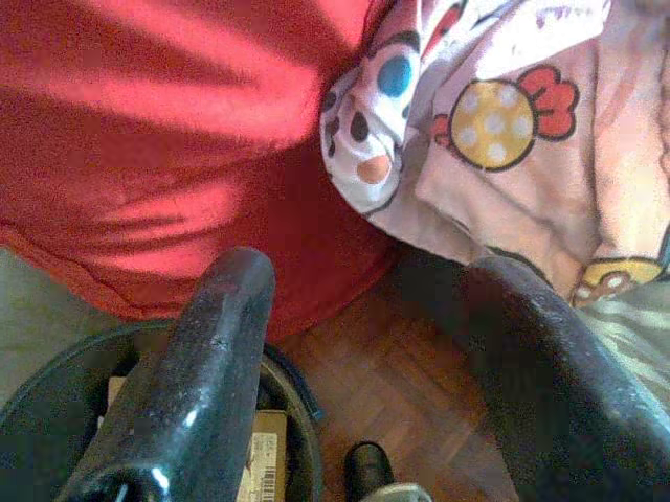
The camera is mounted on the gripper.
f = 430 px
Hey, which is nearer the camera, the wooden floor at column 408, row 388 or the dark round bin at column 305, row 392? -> The dark round bin.
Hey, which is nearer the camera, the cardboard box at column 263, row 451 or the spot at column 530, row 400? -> The spot at column 530, row 400.
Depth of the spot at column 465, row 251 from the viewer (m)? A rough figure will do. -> 0.39 metres.
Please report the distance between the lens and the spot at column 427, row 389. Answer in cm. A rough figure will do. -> 66 centimetres.
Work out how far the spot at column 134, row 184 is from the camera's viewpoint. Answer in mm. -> 226 millimetres.
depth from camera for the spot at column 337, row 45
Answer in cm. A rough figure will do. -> 28 centimetres.
